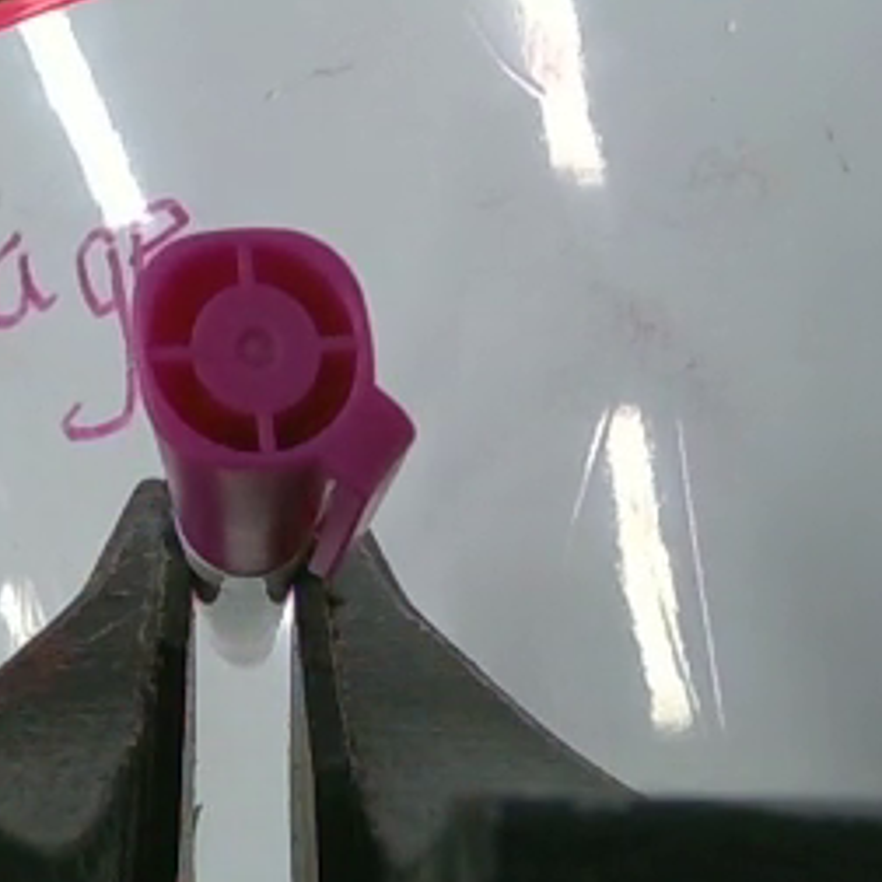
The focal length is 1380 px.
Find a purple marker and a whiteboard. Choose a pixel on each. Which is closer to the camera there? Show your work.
Purple marker: at (281, 435), depth ≈ 7.1 cm
Whiteboard: at (820, 138), depth ≈ 21.6 cm
Comparison: 7.1 < 21.6
Closer to the camera: purple marker
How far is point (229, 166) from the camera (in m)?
0.27
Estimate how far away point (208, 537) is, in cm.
9.5
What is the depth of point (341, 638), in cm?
10.2
